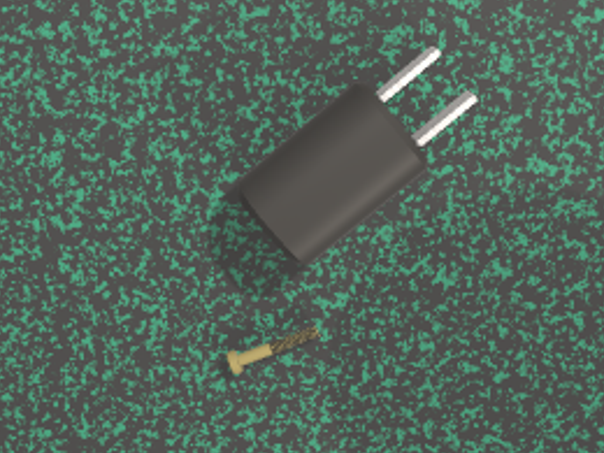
sensor-to-bolt at column 268, row 349 distance:
26cm
camera range to the plug at column 340, row 166:
23cm
the spot at column 338, row 356 distance to camera:
26cm
distance camera to the spot at column 108, row 19:
24cm
more remote of the spot at column 493, row 435 and the spot at column 349, row 189:
the spot at column 493, row 435
